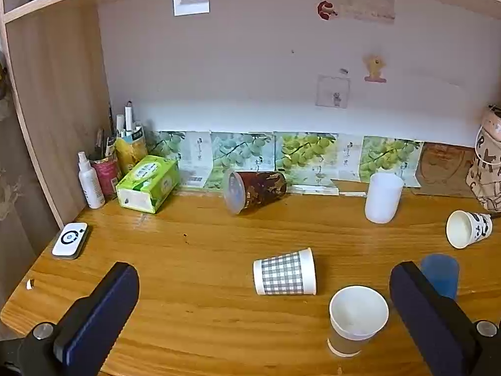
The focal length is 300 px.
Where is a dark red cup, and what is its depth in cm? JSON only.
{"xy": [255, 191], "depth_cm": 58.3}
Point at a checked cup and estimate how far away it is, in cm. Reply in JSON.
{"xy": [285, 271], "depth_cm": 40.6}
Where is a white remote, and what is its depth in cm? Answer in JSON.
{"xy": [69, 239], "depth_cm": 50.5}
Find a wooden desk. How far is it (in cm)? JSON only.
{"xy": [186, 322], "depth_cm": 39.3}
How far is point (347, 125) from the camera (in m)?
0.675
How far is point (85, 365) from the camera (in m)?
0.067
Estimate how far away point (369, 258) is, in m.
0.493
